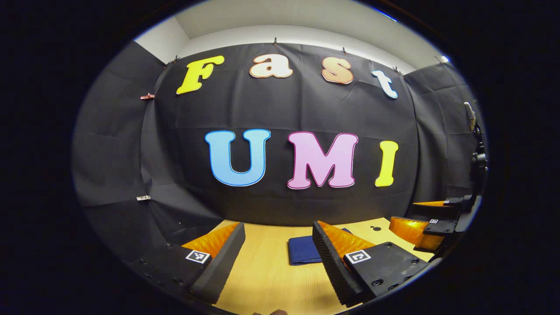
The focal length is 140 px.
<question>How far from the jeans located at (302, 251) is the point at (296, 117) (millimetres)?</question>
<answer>703 millimetres or so.</answer>
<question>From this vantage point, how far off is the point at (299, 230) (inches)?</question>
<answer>The point at (299, 230) sits about 29.1 inches away.</answer>
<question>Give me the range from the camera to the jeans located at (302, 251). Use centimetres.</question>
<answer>The camera is 49.6 centimetres from the jeans located at (302, 251).</answer>
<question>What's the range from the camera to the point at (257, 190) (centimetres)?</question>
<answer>Somewhere near 70.1 centimetres.</answer>
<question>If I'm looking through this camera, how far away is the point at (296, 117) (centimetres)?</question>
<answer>The point at (296, 117) sits about 62.5 centimetres away.</answer>
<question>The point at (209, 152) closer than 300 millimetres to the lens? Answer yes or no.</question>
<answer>No.</answer>
